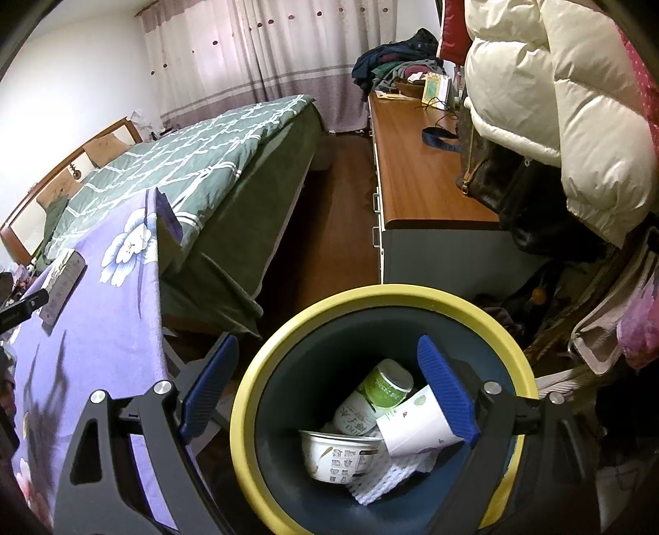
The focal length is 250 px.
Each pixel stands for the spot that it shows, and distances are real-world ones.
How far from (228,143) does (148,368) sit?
1123 millimetres

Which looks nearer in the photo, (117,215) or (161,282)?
(117,215)

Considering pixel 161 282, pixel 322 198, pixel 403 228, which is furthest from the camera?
pixel 322 198

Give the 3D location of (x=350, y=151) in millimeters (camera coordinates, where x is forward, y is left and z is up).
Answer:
(2197, -222, 1107)

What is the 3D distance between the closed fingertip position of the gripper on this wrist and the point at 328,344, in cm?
10.6

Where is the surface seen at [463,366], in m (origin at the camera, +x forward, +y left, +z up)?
(0.082, -0.053, -0.038)

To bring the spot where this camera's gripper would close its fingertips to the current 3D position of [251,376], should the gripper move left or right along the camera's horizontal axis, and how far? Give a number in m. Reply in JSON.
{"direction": "left", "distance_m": 0.060}

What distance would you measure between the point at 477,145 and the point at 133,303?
63.1 cm

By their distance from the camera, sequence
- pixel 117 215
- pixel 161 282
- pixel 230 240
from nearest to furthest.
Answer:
1. pixel 117 215
2. pixel 161 282
3. pixel 230 240

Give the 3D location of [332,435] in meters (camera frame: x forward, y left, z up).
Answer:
(0.206, -0.005, -0.160)

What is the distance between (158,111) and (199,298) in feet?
10.88

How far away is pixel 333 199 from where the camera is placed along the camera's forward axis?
166.7cm

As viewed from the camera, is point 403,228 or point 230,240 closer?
point 403,228

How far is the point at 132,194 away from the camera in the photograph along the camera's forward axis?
0.95m

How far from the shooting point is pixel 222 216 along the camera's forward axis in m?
0.69

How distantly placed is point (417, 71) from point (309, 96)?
863 millimetres

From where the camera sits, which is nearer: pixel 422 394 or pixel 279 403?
pixel 279 403

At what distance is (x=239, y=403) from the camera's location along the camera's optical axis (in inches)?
6.47

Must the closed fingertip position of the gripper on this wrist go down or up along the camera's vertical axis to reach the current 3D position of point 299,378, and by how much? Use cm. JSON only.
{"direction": "down", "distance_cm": 6.5}

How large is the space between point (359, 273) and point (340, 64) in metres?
2.21

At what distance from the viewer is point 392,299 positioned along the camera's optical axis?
0.22 metres

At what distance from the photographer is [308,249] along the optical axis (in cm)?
136.6

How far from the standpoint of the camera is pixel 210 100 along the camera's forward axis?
90.00 inches

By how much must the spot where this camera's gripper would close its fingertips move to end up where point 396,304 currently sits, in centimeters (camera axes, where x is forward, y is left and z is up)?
(8.9, -6.0, 0.5)

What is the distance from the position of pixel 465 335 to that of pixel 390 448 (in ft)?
0.44

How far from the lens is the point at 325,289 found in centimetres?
117.3

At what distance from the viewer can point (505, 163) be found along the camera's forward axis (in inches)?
15.13
